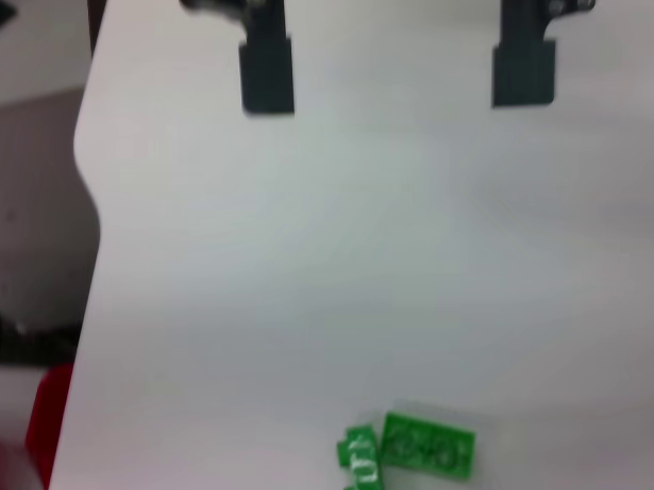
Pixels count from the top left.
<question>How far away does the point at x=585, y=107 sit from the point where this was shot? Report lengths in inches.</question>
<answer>about 12.0 in</answer>
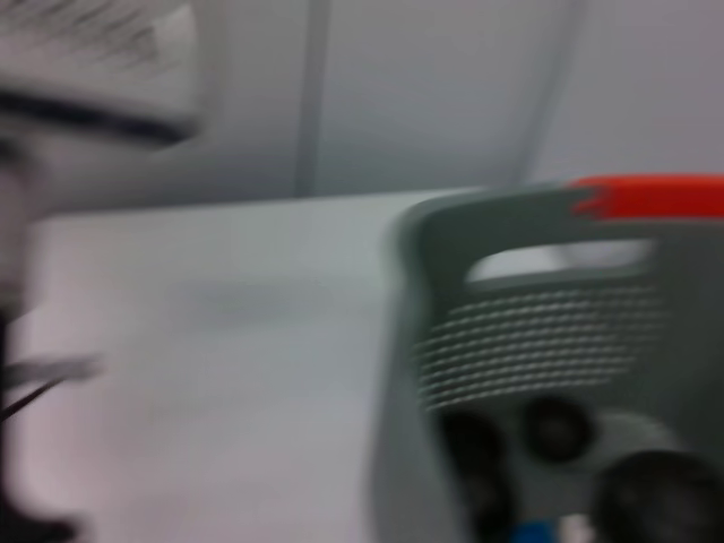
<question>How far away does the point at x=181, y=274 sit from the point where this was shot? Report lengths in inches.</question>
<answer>about 23.9 in</answer>
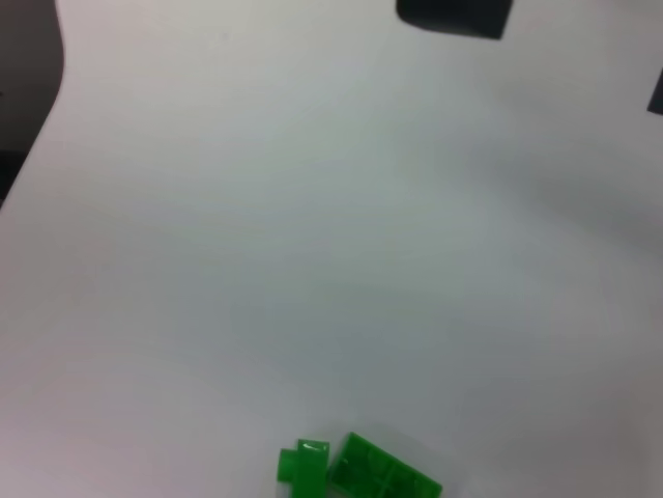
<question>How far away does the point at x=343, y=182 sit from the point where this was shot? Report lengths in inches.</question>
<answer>about 9.0 in</answer>
